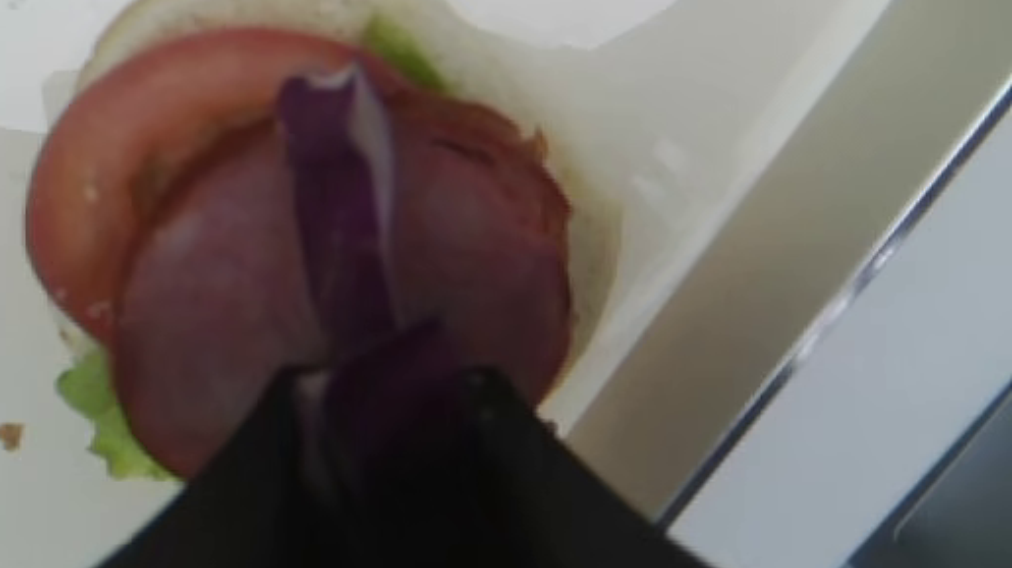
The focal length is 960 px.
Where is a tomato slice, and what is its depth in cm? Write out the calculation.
Position in the image: (140, 124)
Endpoints: (36, 268), (308, 36)
Span in the image = sqrt((308 - 36)^2 + (268 - 36)^2) = 358 px
Physical span: about 4.9 cm
Depth = focal length * physical span / span in the image = 960 * 4.9 / 358 = 13.1 cm
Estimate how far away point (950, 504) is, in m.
0.39
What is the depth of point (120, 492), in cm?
17.8
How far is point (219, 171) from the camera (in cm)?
12.1
